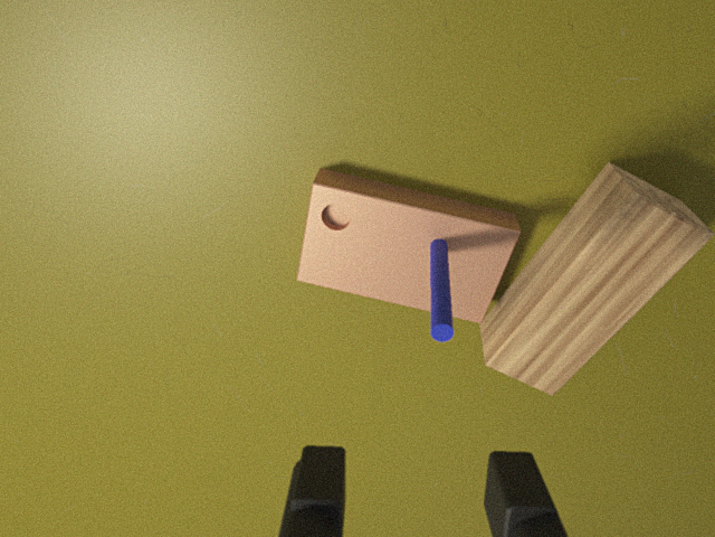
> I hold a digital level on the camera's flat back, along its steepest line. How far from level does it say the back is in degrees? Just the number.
32
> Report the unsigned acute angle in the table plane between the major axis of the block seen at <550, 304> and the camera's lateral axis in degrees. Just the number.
65
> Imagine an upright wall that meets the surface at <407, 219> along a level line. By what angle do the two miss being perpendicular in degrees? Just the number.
0
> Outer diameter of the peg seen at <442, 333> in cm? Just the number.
0.7
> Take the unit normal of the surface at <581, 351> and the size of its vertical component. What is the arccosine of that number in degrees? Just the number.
0
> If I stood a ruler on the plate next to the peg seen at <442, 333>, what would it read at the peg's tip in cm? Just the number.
5.3
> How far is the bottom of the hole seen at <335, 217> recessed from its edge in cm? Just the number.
0.4
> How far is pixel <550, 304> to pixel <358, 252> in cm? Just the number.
7.5
